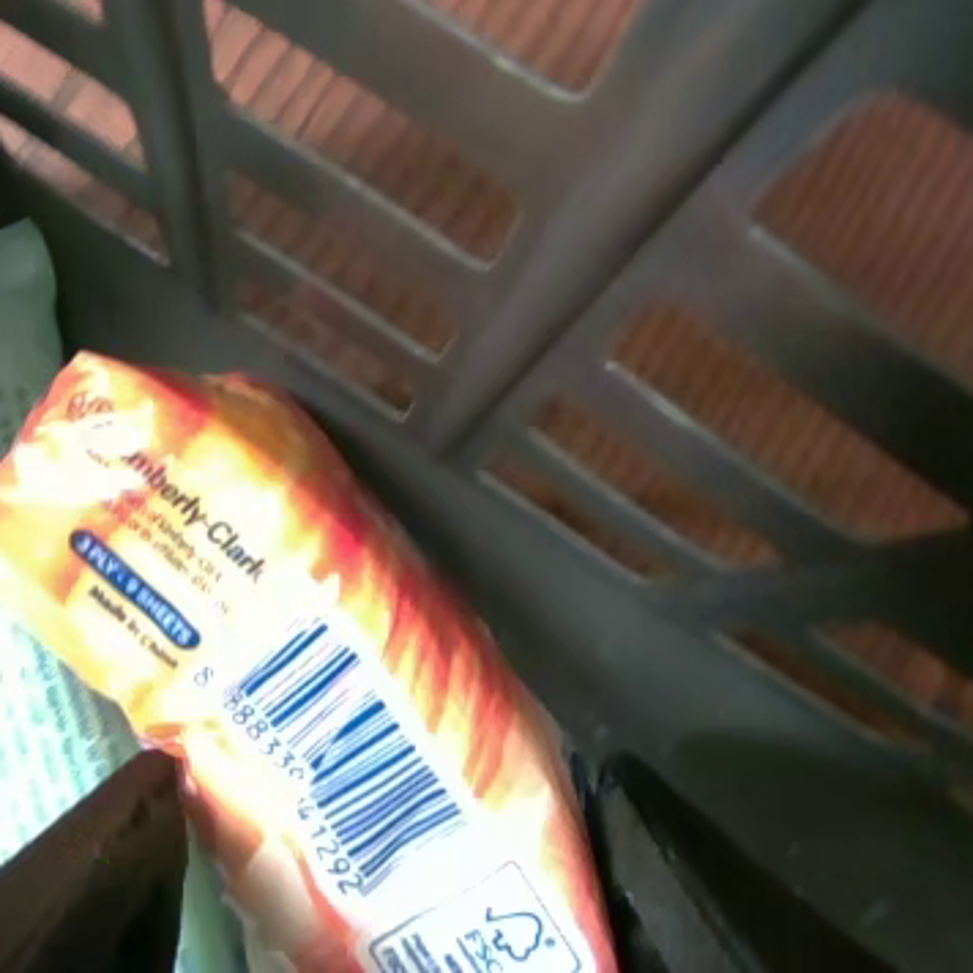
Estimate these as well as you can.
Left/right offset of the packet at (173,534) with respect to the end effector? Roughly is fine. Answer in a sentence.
The lateral shift required before the jaws line up with the packet at (173,534) is 16 millimetres to the left.
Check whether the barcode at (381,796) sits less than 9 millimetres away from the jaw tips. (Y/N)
N
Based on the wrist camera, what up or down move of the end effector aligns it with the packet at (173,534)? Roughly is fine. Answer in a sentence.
The TCP, moving up or down in the tool frame to center on the packet at (173,534), needs to go 35 millimetres up.
